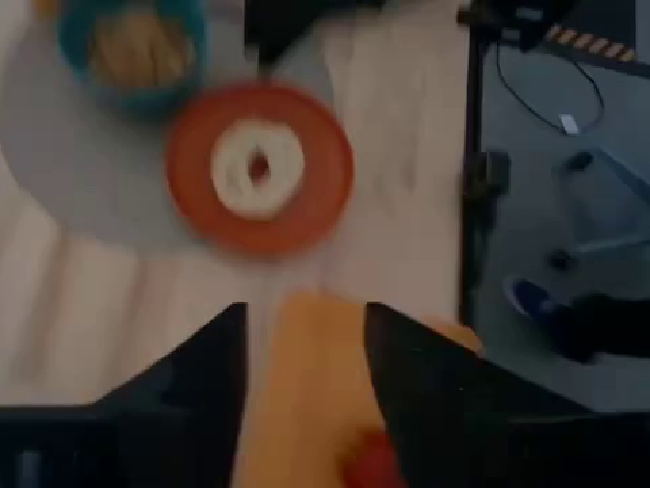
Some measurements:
**Question:** How should I move, left or right, to get my gripper in line with the bowl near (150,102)?
**Answer:** left

**Question:** how far forward along the tool axis is the bowl relative to the finger tips
Roughly is fine.
**Answer:** around 14 inches

